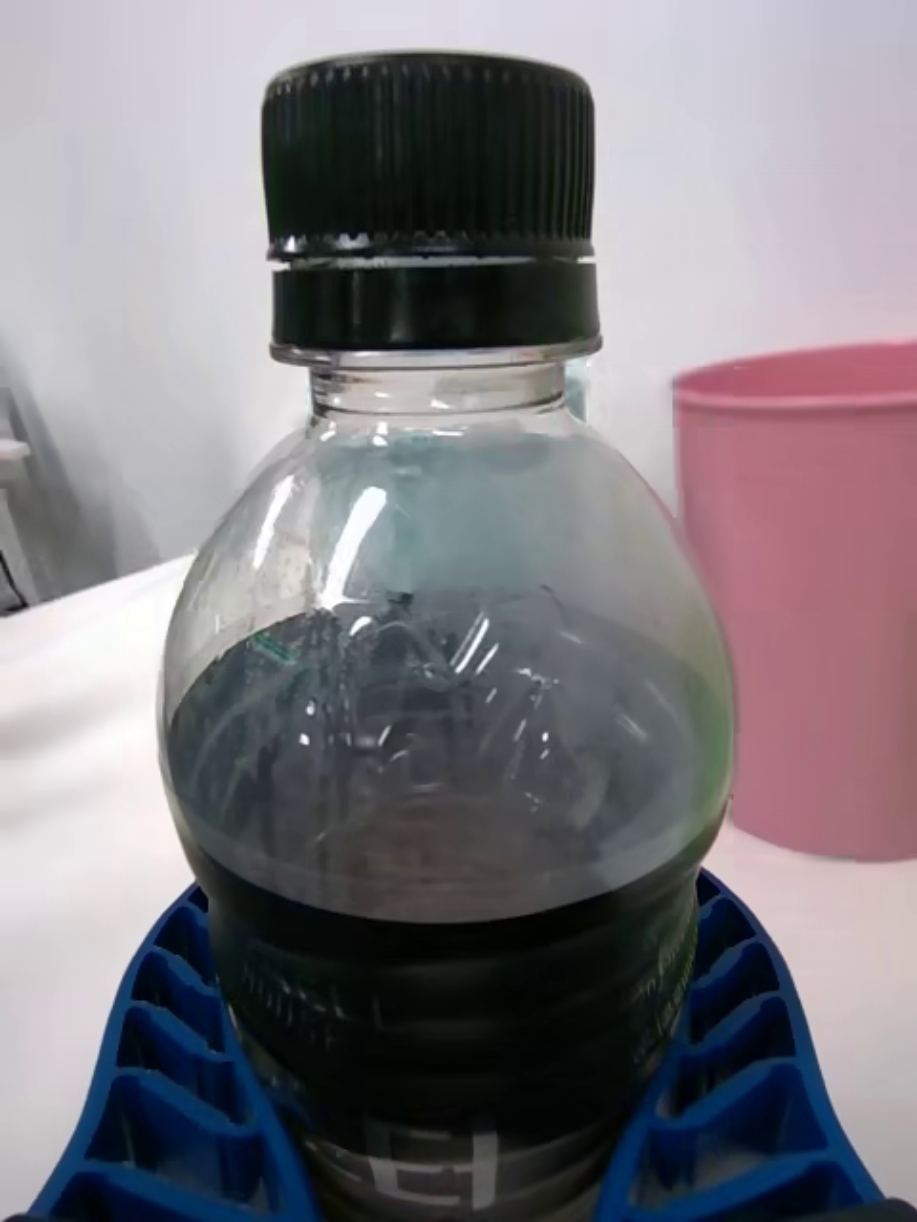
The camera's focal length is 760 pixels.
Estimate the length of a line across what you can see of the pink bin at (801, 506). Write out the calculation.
True size ≈ 26.1 cm
Edges: (795, 354), (795, 848)
Apparent size = 848 - 354 = 494 px
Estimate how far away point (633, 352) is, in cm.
51.4
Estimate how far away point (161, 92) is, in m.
0.827
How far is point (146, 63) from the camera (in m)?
0.829
